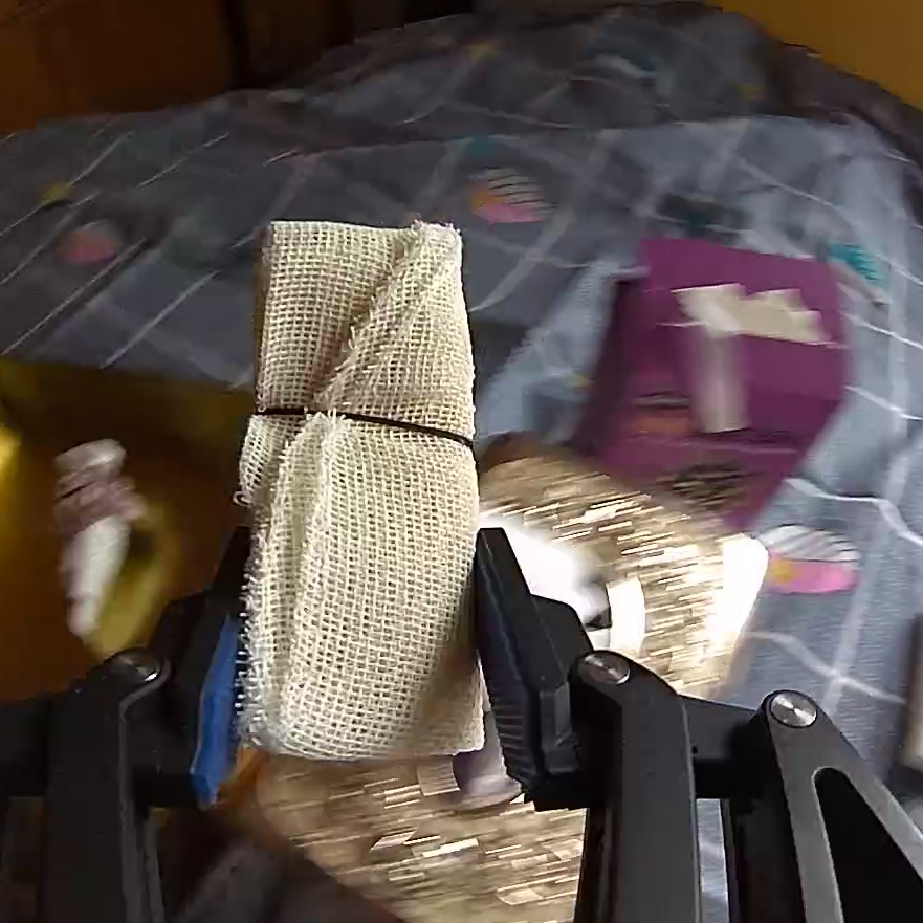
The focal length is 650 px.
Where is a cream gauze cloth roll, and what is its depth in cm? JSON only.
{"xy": [361, 652], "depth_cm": 9.6}
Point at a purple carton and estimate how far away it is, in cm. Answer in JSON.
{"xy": [723, 364], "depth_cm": 21.0}
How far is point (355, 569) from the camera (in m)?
0.100
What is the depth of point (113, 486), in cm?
31.1
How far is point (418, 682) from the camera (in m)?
0.096
